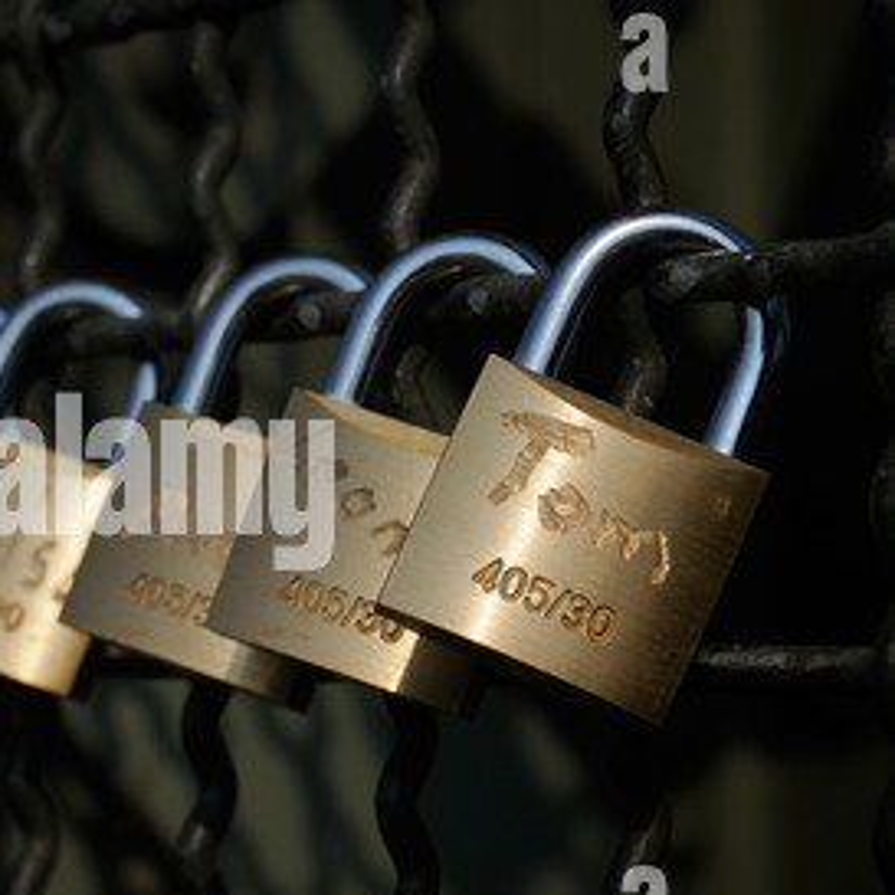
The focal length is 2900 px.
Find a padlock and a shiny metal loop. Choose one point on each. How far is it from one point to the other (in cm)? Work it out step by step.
Padlock: at (585, 499), depth ≈ 27.6 cm
Shiny metal loop: at (627, 250), depth ≈ 29.4 cm
Difference across the image ≈ 2.6 cm
Depth difference = 29.4 − 27.6 = 1.8 cm
Straight-line distance = √(difference across the image² + depth difference²) = √(2.6² + 1.8²) = 3.2 cm
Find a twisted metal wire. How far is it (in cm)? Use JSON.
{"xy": [211, 168], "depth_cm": 35.3}
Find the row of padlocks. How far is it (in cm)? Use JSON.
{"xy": [155, 575], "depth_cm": 30.7}
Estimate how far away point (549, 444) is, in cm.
27.7
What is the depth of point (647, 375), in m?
0.301
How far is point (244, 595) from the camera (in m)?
0.293
